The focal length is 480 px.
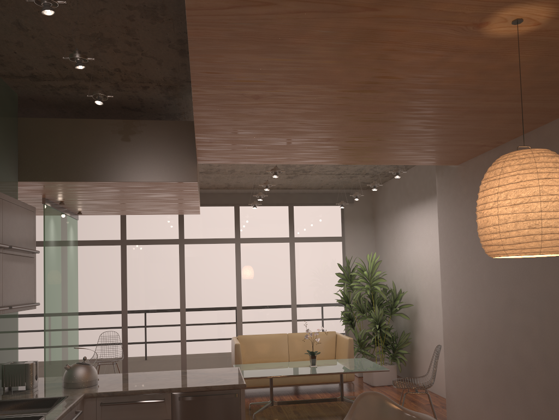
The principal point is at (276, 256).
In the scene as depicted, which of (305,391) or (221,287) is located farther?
(221,287)

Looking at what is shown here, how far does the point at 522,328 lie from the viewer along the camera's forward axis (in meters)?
3.91

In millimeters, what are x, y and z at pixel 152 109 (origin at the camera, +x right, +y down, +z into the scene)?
(-1218, -1446, 4739)

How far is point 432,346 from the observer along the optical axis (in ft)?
23.0

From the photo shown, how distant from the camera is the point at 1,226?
9.70ft

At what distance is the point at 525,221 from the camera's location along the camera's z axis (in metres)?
1.89

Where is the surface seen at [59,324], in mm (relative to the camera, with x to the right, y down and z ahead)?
(-2457, 765, 5459)

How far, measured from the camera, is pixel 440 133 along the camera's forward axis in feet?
12.3

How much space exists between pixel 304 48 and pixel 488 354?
333 centimetres

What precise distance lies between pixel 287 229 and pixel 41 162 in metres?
5.31

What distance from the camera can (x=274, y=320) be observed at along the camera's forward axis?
8.94m

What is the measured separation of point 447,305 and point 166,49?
12.1ft

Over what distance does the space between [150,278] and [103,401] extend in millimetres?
5215

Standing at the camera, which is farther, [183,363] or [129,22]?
[183,363]

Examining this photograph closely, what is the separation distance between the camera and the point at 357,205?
9292 mm

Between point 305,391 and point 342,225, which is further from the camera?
point 342,225

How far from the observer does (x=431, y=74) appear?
2.64 meters

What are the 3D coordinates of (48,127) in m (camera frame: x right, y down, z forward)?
(-2.03, -1.16, 4.30)

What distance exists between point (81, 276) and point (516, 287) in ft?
23.1

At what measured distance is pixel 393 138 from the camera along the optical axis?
3.85 m

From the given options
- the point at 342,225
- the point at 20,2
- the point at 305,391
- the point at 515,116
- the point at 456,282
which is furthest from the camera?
the point at 342,225

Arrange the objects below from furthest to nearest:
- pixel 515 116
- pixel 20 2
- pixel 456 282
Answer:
pixel 456 282, pixel 515 116, pixel 20 2

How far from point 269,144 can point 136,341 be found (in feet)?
18.9
